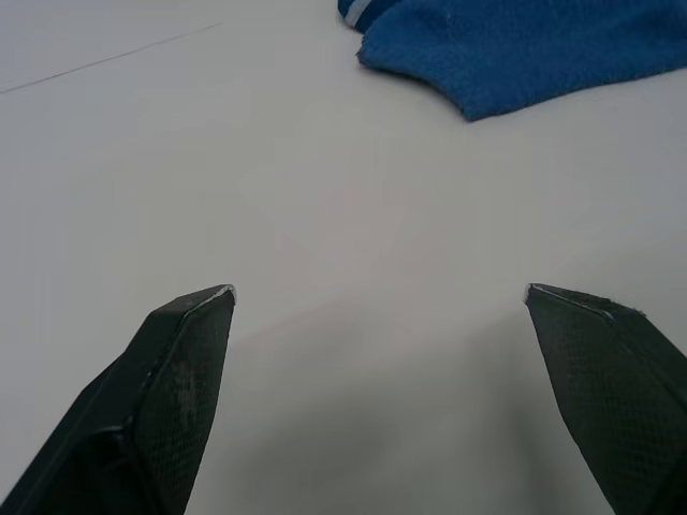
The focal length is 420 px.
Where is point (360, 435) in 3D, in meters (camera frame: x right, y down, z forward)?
(0.004, 0.045, 0.107)

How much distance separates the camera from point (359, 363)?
118mm

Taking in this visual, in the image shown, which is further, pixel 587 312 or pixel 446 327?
pixel 446 327

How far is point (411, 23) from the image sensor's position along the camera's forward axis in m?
0.224

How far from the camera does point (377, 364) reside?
118 mm

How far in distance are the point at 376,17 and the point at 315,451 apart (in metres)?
0.230

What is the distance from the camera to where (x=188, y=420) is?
0.071m

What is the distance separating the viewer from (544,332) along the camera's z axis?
0.092 metres

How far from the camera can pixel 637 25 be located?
204mm

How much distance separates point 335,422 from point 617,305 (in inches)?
2.75

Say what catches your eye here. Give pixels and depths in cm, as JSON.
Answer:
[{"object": "blue sock", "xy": [514, 47], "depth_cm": 20.7}]

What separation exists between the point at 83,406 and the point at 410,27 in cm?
22.9

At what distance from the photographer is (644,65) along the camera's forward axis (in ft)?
0.620

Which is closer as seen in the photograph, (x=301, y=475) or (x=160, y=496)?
(x=160, y=496)

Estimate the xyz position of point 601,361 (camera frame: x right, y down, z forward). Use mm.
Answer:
(44, 18, 72)

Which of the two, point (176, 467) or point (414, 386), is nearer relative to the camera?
point (176, 467)

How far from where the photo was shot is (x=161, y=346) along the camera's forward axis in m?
0.066
